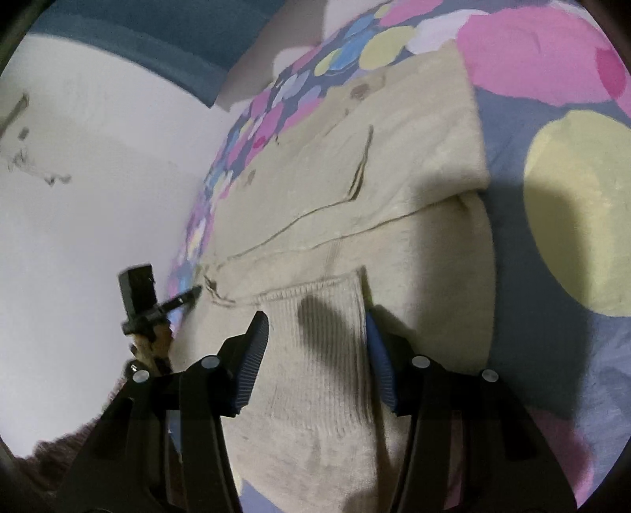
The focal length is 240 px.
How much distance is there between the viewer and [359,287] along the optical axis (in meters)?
0.134

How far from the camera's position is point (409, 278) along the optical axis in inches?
4.40

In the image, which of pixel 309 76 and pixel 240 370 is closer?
pixel 240 370

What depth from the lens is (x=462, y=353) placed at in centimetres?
7.9

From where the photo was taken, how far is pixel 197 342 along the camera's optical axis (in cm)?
30.5

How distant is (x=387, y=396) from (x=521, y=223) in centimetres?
9.2

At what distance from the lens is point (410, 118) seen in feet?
0.472

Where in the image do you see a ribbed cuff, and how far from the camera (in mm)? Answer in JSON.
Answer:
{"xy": [322, 336], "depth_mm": 140}

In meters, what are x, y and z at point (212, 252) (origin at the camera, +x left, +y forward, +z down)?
(0.182, 0.407, -0.006)

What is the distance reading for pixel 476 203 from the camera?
0.095 meters

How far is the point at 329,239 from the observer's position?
0.559 ft

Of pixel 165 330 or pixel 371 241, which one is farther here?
pixel 165 330

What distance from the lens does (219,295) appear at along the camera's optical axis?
29.5 cm

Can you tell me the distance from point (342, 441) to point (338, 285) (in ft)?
0.300

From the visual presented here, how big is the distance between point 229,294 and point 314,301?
6.01 inches

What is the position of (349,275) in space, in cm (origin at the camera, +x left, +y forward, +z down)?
(-2.0, 14.2, 1.2)

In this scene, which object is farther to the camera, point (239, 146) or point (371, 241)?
point (239, 146)

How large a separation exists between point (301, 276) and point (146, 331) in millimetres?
340
